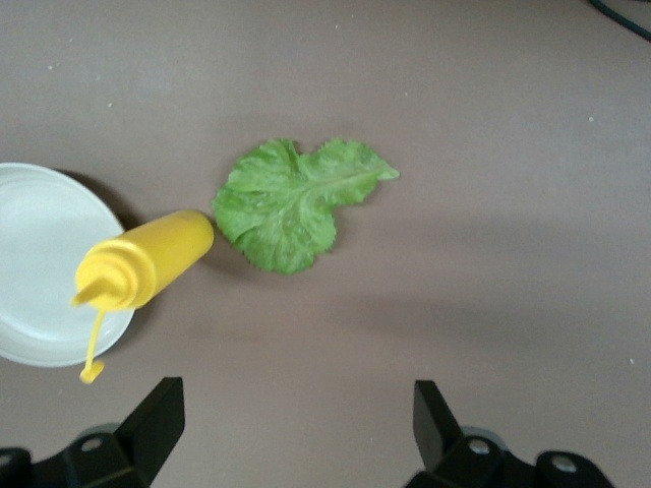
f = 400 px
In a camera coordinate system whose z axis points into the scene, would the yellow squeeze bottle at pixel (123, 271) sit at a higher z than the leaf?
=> No.
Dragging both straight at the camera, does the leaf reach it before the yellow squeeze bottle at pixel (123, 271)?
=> No.
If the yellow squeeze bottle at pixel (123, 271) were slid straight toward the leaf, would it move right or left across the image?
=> Right.
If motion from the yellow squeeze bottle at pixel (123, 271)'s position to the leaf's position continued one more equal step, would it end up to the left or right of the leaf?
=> Right.
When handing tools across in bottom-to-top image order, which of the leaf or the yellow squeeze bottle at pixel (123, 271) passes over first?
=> The yellow squeeze bottle.
